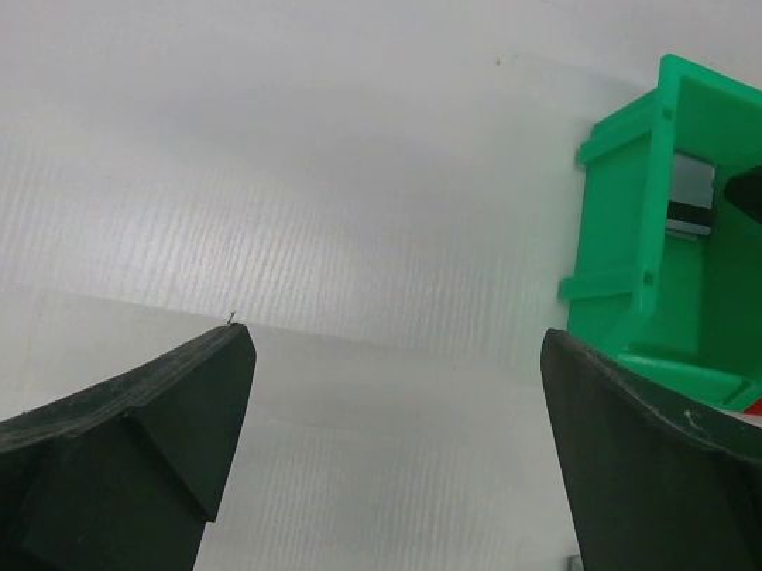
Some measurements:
Operator: How far forward along the gripper's pointing direction does the green bin at x=713, y=315 sit relative to the gripper's fingertips, in centimetres? Leave out the unit.
Robot: 12.4
Operator: Need the left-right offset of the green bin at x=713, y=315 wrt the fingertips. (Unit: centimetres)
Robot: right by 19.9
